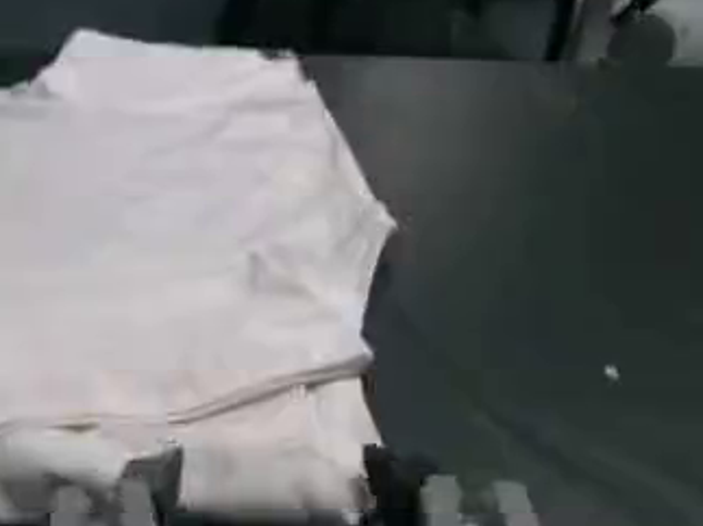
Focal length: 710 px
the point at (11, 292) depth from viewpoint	31.7 cm
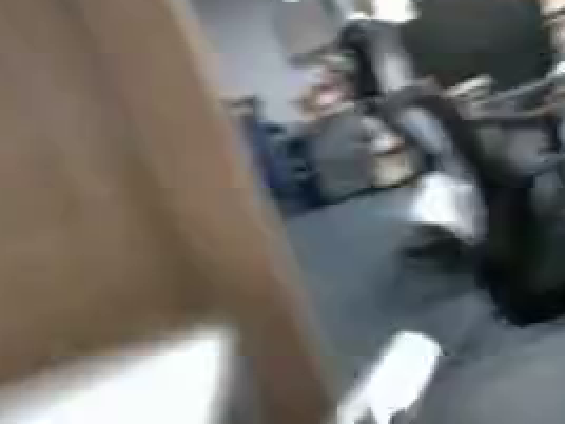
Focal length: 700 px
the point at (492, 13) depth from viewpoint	234.7 cm
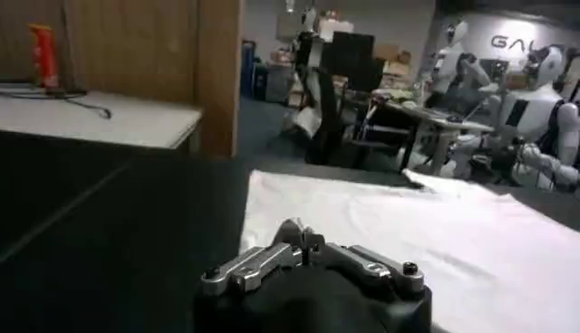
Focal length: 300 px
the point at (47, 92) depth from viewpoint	105.0 cm
